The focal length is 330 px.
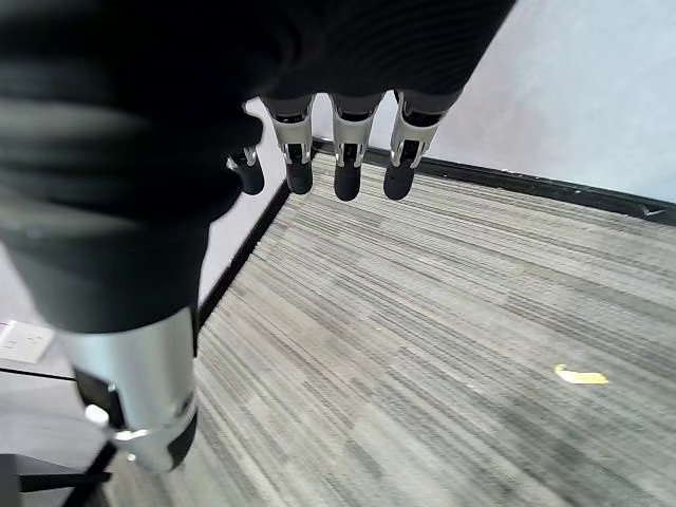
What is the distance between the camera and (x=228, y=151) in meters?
0.07

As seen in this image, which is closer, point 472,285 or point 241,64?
point 241,64

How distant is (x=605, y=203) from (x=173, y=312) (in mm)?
740

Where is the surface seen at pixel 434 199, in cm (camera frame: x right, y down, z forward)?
(27.0, -16.8, 78.4)

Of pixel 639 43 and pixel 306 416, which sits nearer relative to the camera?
pixel 639 43

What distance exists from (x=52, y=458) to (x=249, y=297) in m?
0.60

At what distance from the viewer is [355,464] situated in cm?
63.7

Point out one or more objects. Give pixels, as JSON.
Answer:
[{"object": "small yellow scrap", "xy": [580, 374]}]

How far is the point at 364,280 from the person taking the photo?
31.32 inches

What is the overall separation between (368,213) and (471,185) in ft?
0.83

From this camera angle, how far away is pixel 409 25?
67 millimetres

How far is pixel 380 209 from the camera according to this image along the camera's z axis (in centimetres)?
85.8

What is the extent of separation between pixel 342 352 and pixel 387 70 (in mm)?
714

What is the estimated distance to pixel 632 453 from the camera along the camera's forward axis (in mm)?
441

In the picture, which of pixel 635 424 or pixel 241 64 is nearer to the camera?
pixel 241 64

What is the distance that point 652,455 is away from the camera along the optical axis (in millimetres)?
430

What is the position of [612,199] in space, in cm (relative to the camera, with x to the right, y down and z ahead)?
(49.9, -12.2, 56.4)

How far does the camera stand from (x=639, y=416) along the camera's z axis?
45.5cm
